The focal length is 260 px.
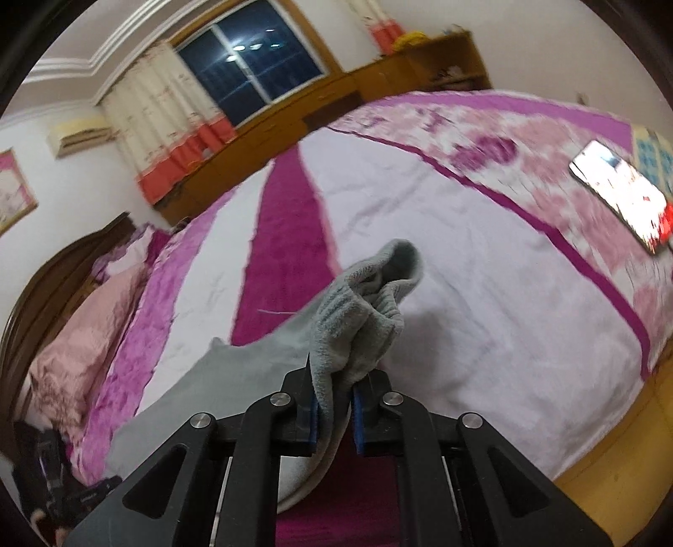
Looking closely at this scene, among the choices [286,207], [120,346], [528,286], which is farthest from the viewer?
[120,346]

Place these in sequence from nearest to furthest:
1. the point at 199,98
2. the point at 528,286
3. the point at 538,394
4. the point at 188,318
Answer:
the point at 538,394
the point at 528,286
the point at 188,318
the point at 199,98

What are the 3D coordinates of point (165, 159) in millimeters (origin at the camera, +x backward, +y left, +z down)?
(-2003, 1734, -1258)

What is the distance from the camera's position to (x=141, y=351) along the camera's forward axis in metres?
0.538

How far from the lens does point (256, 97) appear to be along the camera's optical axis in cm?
215.1

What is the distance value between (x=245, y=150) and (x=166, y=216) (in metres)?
1.082

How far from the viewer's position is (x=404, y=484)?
0.046 m

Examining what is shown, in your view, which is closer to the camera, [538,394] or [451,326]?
[538,394]

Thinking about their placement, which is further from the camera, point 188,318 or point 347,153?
point 347,153

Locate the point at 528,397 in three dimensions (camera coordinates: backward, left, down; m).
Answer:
(-0.120, -0.124, 0.074)

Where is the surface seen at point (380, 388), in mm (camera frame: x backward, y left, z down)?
(-85, -16, 37)

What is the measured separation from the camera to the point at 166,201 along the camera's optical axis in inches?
83.35

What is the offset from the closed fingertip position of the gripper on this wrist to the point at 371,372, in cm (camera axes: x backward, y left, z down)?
(3.5, -1.3, -0.2)

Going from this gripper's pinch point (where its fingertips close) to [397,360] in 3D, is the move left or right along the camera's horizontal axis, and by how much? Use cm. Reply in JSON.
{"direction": "right", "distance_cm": 4.7}

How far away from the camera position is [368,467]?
0.484 ft

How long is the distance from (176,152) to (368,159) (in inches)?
99.00

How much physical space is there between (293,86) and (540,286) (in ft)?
9.746

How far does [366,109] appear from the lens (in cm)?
113.9

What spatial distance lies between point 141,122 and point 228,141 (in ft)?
3.573

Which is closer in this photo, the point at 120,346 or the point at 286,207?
the point at 286,207

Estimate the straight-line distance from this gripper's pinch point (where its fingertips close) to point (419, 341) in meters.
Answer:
0.091

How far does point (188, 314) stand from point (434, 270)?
50.9 cm

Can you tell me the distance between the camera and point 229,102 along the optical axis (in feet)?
6.931

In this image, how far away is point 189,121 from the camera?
1.930m

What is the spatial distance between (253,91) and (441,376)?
3.023m

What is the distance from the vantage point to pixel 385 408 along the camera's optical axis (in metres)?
0.073

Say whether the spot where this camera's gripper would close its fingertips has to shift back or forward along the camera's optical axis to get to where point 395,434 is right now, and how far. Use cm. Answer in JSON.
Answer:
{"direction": "back", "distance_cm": 6.3}
